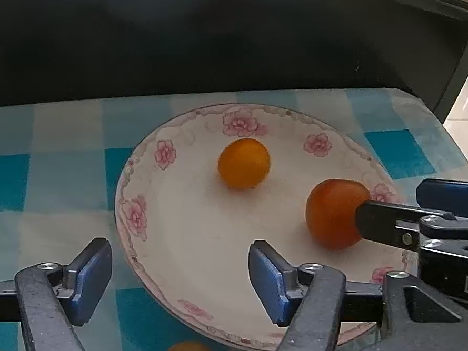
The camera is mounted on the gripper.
**So the gripper opens to 0.8in. Is the orange fruit @ 243,161 too wide for it?**
Yes.

**If the orange fruit @ 243,161 were slid to the white flowered plate @ 188,230, which way would it move in the image, down or up?**
Down.

